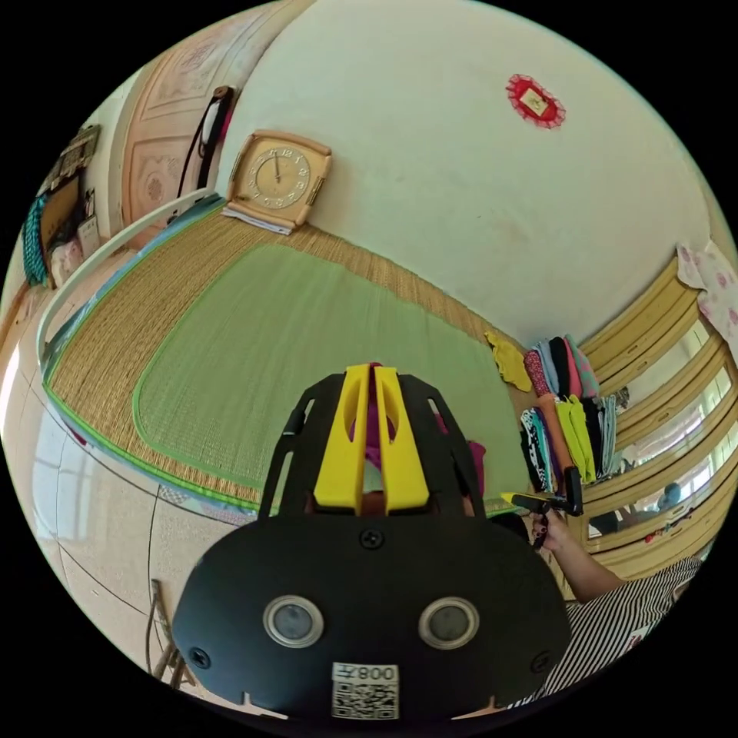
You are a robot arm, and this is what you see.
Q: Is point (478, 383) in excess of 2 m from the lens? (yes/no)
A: no
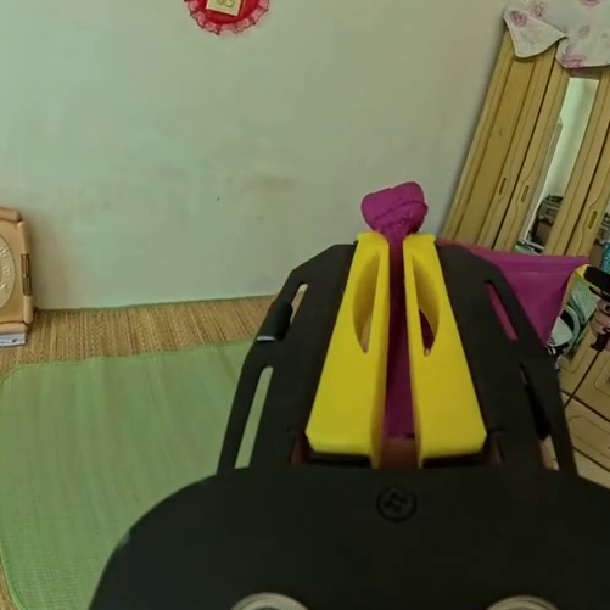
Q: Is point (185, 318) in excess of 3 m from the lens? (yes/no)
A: no
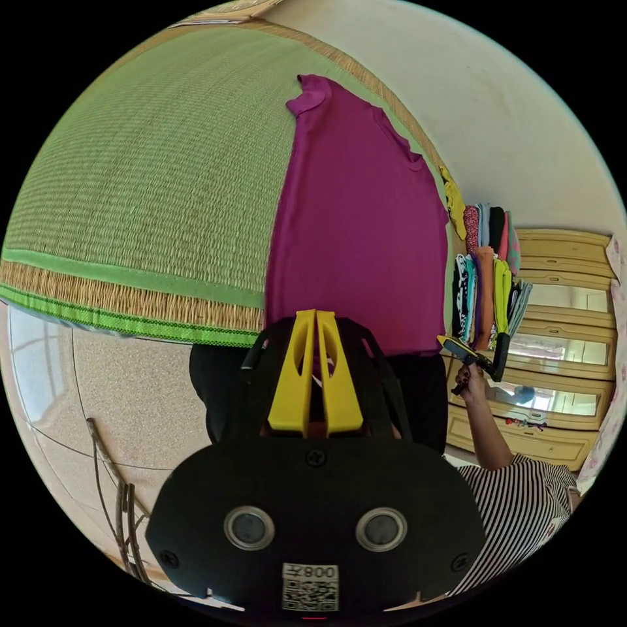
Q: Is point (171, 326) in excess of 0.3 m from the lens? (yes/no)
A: no
